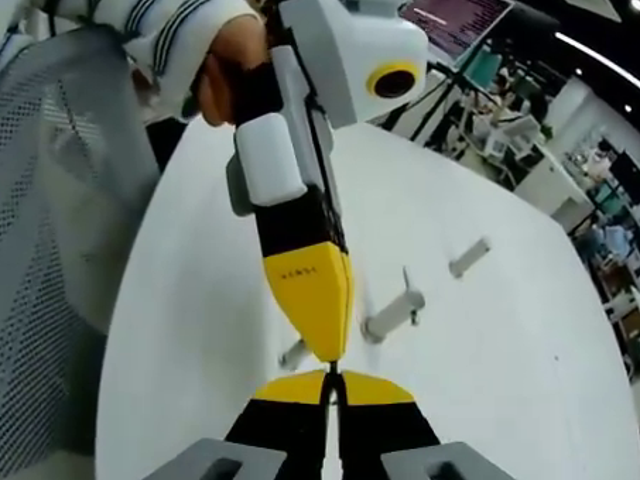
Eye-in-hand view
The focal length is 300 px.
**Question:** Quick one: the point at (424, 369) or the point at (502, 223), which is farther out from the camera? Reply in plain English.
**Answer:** I'd go with the point at (502, 223).

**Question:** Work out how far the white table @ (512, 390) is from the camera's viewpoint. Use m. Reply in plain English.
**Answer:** Roughly 0.278 m from the viewpoint.

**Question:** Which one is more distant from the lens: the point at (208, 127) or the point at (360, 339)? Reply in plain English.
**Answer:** The farther one is the point at (208, 127).

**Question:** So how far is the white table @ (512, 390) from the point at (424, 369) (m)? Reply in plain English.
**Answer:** roughly 0.149 m

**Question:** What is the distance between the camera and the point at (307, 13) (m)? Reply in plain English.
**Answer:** Its depth is about 0.107 m.

